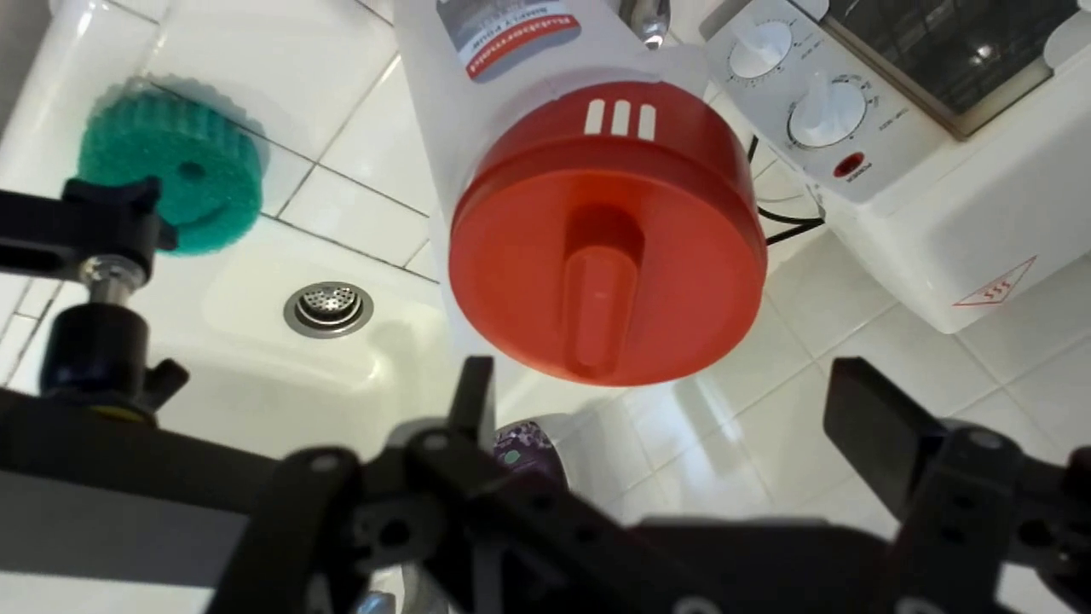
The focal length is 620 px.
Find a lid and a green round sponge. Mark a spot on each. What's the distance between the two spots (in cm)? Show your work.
Lid: at (608, 241), depth: about 20.7 cm
Green round sponge: at (157, 135), depth: about 35.3 cm
Gap in the image plane: about 25.2 cm
Depth gap = 35.3 - 20.7 = 14.6 cm
Total distance = sqrt(gap in the image plane^2 + depth gap^2) = sqrt(25.2^2 + 14.6^2) = 29.1 cm
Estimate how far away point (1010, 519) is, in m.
0.09
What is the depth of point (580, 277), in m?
0.22
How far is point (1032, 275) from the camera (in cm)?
43.4
